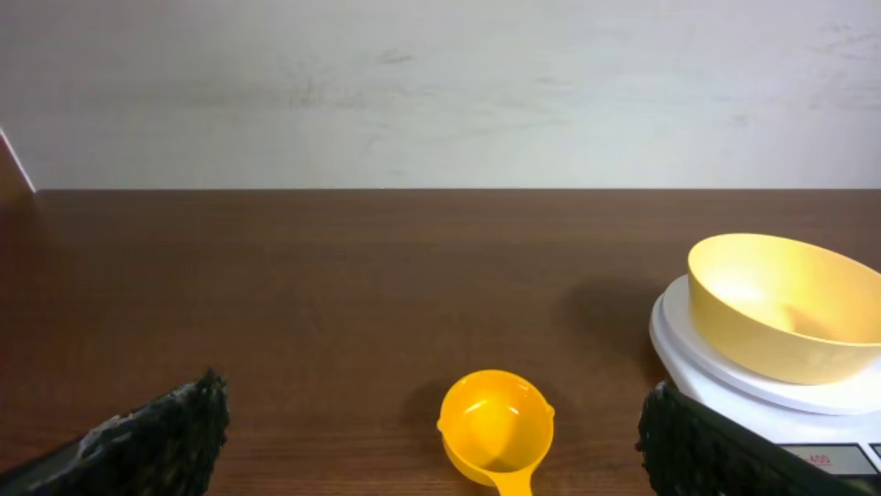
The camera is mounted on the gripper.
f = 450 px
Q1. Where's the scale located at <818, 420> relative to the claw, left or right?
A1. Right.

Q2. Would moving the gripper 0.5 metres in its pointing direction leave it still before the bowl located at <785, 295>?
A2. No.

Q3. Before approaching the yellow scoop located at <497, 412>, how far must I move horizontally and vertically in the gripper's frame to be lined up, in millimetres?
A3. 36 millimetres to the right / 142 millimetres down.

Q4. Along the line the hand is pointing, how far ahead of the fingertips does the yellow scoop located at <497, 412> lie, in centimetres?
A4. 13.4 centimetres.

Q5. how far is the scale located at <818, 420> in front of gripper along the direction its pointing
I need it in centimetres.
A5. 12.1 centimetres.

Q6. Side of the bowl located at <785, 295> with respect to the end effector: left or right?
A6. Right.

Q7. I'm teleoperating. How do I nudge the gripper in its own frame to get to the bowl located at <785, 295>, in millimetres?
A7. 257 millimetres to the right / 104 millimetres down / 211 millimetres forward.

